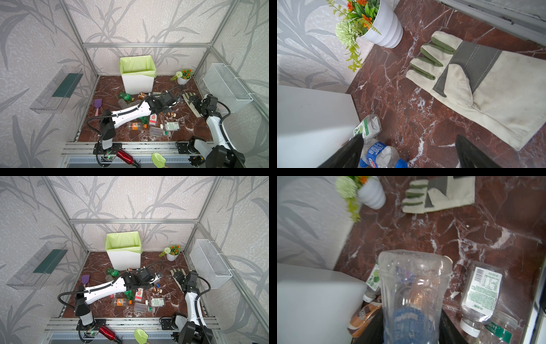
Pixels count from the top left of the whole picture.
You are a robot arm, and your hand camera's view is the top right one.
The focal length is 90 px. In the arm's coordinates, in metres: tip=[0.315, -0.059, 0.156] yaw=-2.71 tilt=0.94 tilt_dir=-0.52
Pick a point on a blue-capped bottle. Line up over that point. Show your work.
Blue-capped bottle: pixel (379, 154)
Going straight down, the gripper lands at: (448, 123)
Error right in the picture: about -0.174 m
Error up in the picture: about -0.081 m
Picture right, in the arm's axes = (cos(yaw), sin(yaw)) = (cos(-2.71), sin(-2.71)) = (-0.908, -0.418)
Picture up, in the arm's axes = (-sin(yaw), cos(yaw)) = (0.418, -0.908)
Move = error right * picture right + error up * picture up = -0.174 * (-0.908, -0.418) + (-0.081) * (0.418, -0.908) = (0.124, 0.146) m
Goal = tip + move = (0.315, -0.059) + (0.124, 0.146) = (0.439, 0.087) m
Length of the move = sqrt(0.124^2 + 0.146^2) = 0.192 m
Already lined up (within 0.02 m)? 0.192 >= 0.02, so no
